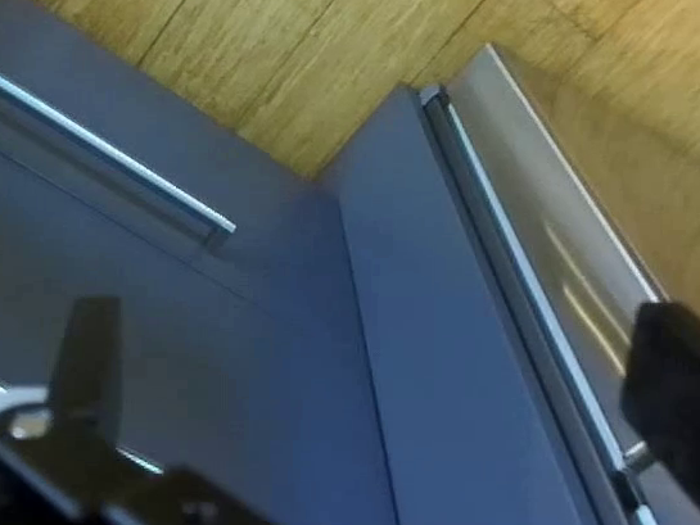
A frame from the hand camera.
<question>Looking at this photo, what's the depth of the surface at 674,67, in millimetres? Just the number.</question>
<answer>1110</answer>
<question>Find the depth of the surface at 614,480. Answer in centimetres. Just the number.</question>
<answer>60.9</answer>
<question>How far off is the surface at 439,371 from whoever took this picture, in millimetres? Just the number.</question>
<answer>785</answer>
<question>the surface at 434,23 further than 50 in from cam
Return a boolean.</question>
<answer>False</answer>
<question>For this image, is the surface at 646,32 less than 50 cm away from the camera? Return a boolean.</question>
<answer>False</answer>
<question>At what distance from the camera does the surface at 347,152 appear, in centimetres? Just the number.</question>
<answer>115.6</answer>
